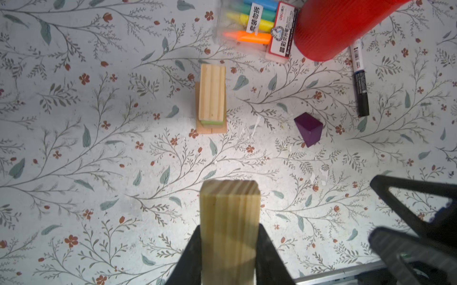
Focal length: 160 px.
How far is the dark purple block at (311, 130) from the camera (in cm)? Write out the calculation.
Real span ~ 5.5 cm
Endpoints: (303, 113), (317, 141)
Span in pixels = sqrt((317 - 303)**2 + (141 - 113)**2) = 31 px
Distance from the camera = focal length * real span / span in pixels = 160 * 5.5 / 31 = 28.4 cm
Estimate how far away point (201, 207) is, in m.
0.078
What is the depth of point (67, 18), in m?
0.266
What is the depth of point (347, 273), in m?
0.308
